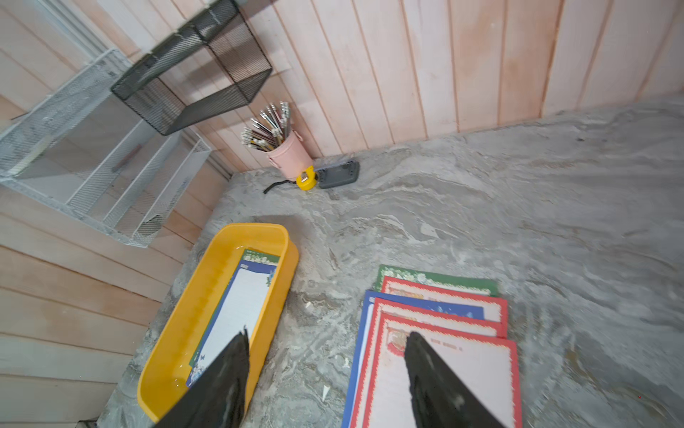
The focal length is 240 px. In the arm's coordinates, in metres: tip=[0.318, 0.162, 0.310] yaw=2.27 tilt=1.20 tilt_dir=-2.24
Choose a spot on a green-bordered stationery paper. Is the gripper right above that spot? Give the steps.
Green-bordered stationery paper: pixel (478, 286)
Going straight down, the gripper lands at: (440, 399)
Offset right in the picture ≈ 0.085 m
Offset up in the picture ≈ 0.118 m
Picture right, in the arm's axes = (cos(yaw), sin(yaw)) = (cos(2.27), sin(2.27)) = (-0.644, 0.765)
Picture up, in the arm's axes = (-sin(yaw), cos(yaw)) = (-0.765, -0.644)
Move = offset right * picture right + offset up * picture up = 0.085 * (-0.644, 0.765) + 0.118 * (-0.765, -0.644) = (-0.145, -0.011) m
Goal = tip + move = (0.318, 0.162) + (-0.145, -0.011) = (0.173, 0.151) m
Distance to move = sqrt((-0.145)^2 + (-0.011)^2) = 0.145 m
Lined up (within 0.02 m)? 0.145 >= 0.02, so no
